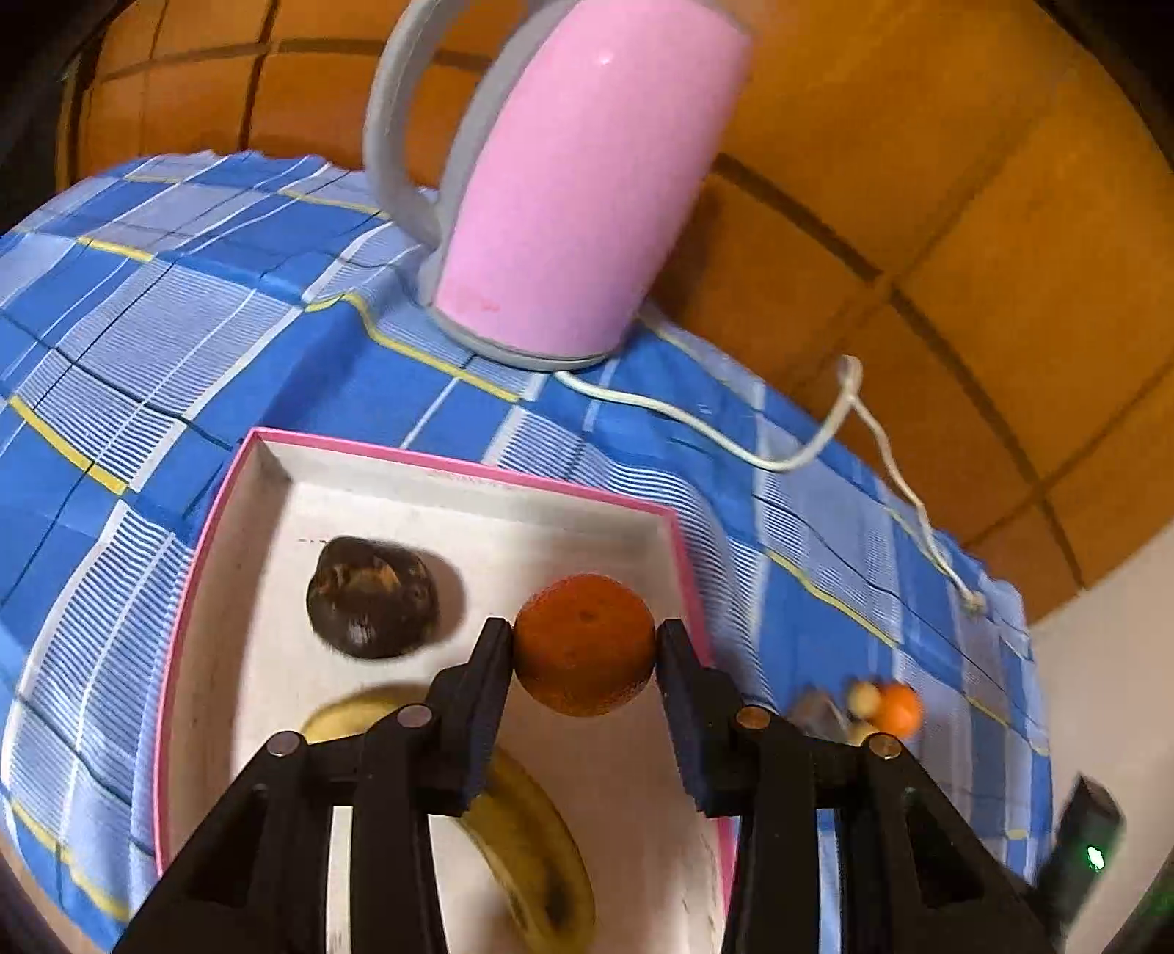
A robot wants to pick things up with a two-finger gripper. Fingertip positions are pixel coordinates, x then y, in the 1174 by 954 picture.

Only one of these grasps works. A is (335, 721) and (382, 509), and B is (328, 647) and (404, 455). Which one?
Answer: A

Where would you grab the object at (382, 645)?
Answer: [[282, 605], [462, 610]]

